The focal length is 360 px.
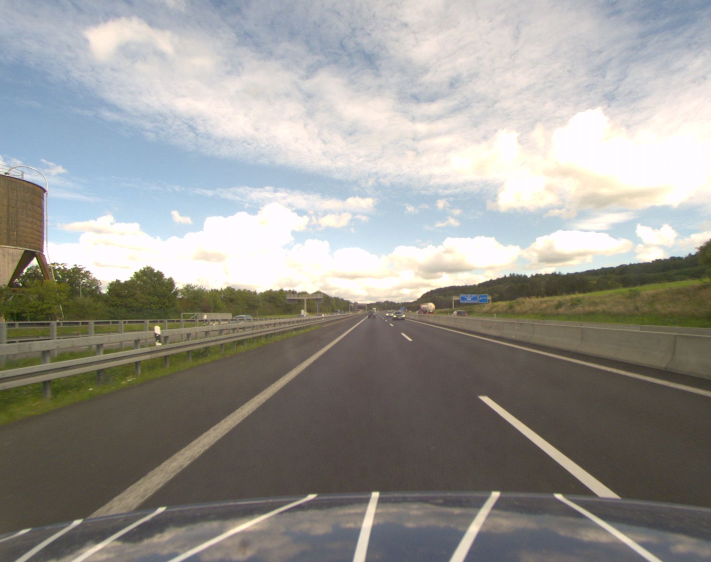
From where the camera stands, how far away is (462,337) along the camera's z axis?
1894cm

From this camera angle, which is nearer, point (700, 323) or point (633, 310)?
point (700, 323)

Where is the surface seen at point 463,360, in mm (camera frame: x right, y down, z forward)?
(3431, 2516, 10830)

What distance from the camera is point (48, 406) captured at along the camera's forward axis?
705cm

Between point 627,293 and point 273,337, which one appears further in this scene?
point 627,293

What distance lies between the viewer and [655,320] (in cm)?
3017

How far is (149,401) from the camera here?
7.17 metres

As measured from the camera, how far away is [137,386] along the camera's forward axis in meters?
8.59

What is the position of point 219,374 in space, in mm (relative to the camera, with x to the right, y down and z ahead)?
(-3783, 2664, 10061)

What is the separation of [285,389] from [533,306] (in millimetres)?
60116

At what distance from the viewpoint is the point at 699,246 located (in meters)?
31.2

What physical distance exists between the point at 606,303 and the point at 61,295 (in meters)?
54.4

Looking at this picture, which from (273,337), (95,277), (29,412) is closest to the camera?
(29,412)

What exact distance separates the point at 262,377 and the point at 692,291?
1569 inches

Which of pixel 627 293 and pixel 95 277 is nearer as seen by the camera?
pixel 627 293

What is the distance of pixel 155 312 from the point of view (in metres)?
75.2

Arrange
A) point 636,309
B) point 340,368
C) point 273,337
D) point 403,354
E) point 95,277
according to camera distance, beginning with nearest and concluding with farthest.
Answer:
point 340,368, point 403,354, point 273,337, point 636,309, point 95,277

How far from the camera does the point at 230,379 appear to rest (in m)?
9.30

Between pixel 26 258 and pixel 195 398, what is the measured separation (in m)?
44.0

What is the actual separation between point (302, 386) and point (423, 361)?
4583 mm

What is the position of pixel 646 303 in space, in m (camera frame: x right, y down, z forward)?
(29.37, 2.29, 34.03)

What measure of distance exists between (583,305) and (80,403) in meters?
51.2

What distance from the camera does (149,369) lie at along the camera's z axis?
35.1ft
